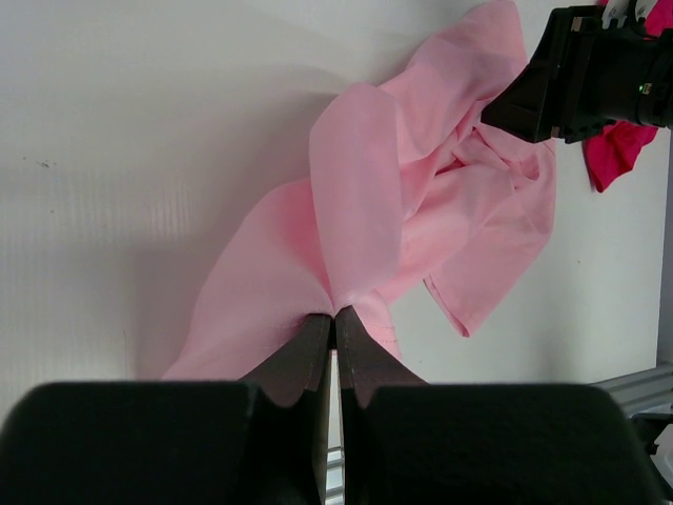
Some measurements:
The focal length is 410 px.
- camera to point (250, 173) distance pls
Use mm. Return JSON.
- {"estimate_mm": 358}
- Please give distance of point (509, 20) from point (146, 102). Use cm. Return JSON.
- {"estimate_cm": 42.0}
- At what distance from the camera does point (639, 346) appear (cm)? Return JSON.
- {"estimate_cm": 65.9}
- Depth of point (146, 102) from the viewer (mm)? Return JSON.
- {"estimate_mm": 318}
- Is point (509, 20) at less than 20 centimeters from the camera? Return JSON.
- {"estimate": false}
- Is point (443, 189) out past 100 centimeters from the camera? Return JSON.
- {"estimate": false}
